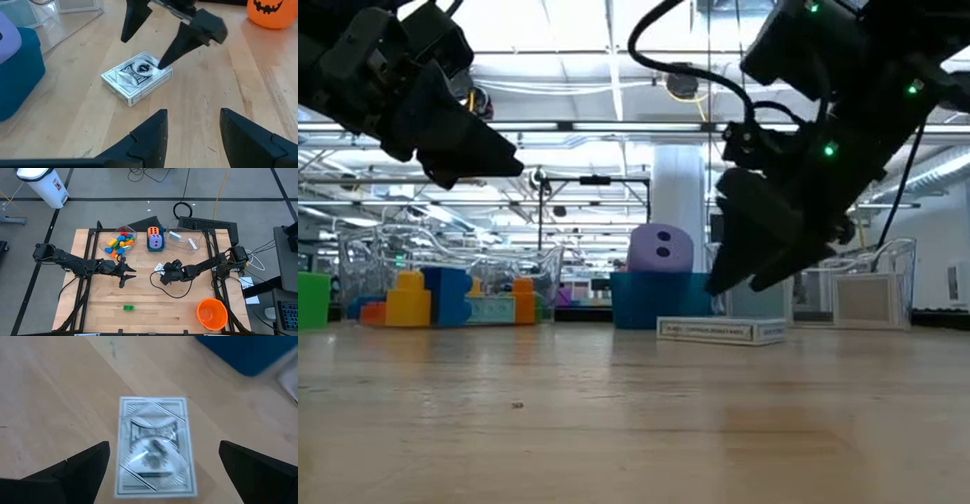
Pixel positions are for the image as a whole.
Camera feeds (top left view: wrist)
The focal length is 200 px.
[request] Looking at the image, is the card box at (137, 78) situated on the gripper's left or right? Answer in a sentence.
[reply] The card box at (137, 78) lies to the gripper's left.
